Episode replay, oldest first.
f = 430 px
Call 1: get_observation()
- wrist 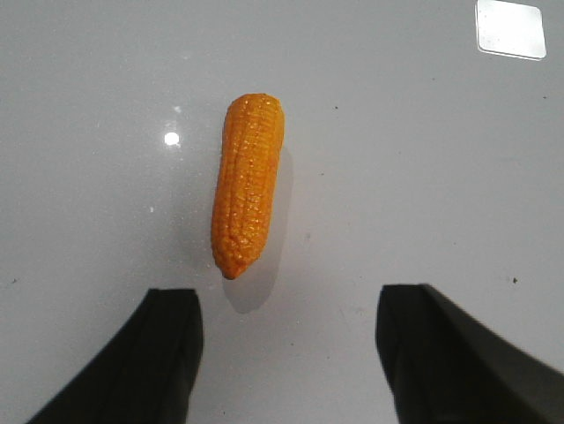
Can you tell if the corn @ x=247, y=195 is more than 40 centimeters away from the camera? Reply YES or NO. NO
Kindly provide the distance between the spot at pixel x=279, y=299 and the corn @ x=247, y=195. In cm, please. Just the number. 7.5
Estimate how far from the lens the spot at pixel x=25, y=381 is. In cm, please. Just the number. 26.6
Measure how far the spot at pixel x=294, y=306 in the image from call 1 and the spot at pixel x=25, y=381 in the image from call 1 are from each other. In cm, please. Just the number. 17.1
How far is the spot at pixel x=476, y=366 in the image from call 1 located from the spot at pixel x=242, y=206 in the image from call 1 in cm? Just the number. 21.3
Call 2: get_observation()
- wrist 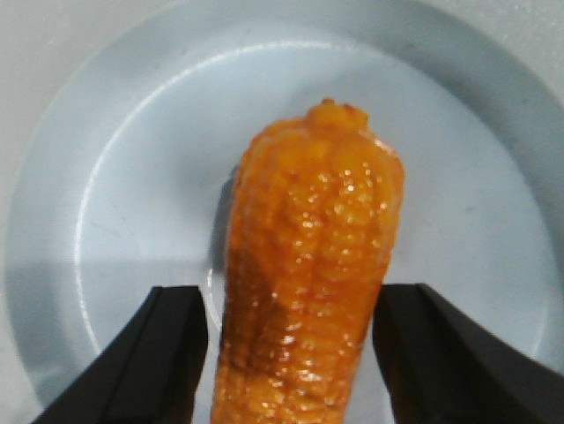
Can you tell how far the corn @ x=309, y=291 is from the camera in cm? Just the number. 9.7
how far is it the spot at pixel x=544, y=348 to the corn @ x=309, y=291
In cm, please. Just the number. 8.7
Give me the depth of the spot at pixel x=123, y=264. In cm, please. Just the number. 15.0
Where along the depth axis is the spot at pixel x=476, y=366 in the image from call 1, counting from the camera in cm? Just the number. 7.8
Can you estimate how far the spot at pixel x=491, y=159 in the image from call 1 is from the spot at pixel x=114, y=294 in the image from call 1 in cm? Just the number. 30.4
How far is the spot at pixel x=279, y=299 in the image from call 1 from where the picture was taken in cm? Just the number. 29.6
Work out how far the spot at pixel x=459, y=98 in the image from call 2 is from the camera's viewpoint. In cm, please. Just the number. 12.6
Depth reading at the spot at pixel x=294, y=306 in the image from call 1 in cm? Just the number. 29.6
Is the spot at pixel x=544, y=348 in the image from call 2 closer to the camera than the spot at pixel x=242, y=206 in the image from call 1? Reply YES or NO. YES
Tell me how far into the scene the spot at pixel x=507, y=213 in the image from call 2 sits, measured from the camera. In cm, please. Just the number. 13.0
